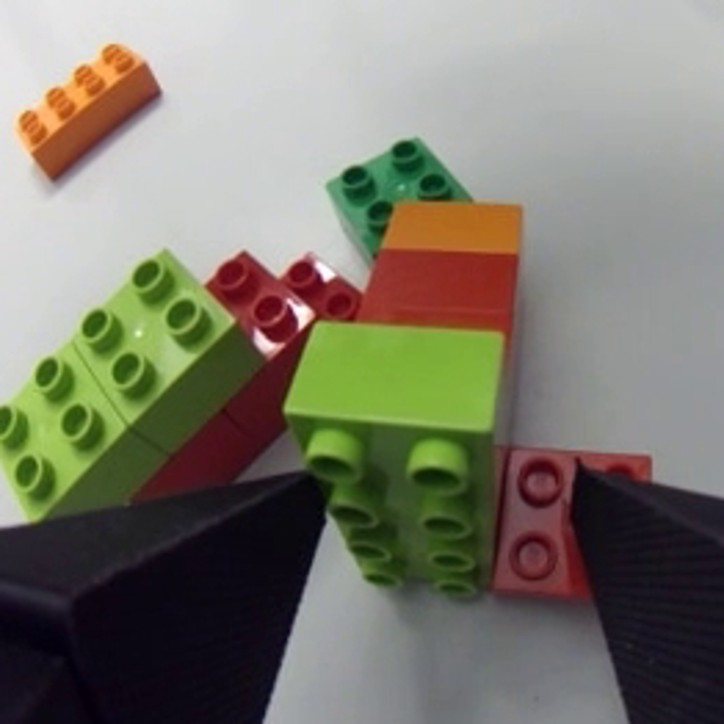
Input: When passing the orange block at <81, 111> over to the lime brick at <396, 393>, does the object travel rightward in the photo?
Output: yes
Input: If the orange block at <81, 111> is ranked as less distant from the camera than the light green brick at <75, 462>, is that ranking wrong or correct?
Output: wrong
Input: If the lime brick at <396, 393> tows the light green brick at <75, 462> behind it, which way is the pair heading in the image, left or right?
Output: right
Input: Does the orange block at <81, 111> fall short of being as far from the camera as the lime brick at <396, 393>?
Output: no
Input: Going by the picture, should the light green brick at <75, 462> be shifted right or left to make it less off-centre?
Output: right
